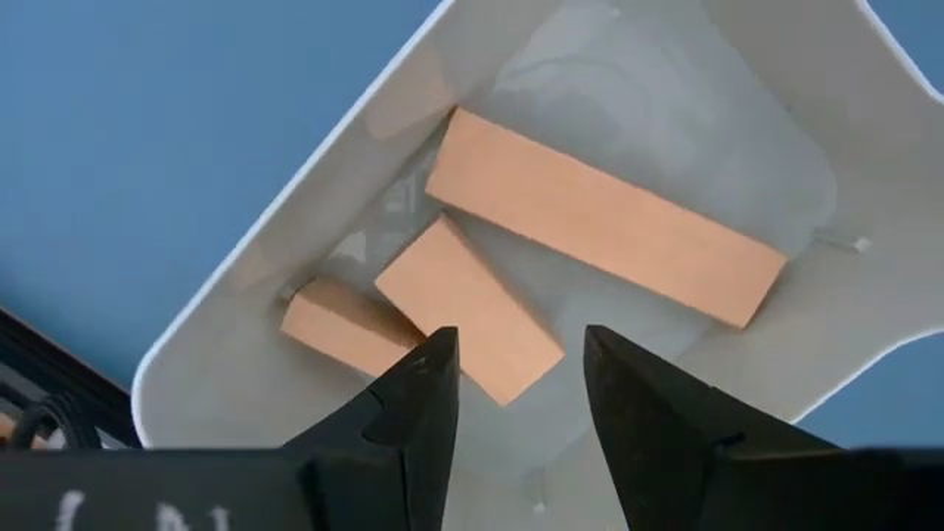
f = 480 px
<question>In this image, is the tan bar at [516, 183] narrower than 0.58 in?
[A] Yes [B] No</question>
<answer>B</answer>
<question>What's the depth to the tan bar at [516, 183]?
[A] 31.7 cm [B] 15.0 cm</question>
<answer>B</answer>
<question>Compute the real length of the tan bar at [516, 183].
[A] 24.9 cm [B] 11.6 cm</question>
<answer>B</answer>
